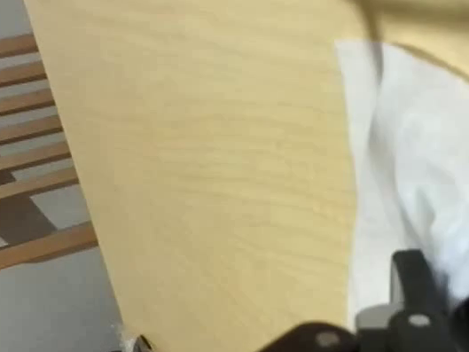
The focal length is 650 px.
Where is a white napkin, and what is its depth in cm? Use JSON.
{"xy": [439, 197], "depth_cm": 16.2}
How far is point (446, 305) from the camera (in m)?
0.152
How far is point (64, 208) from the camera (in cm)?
117.7
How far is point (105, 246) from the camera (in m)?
0.569
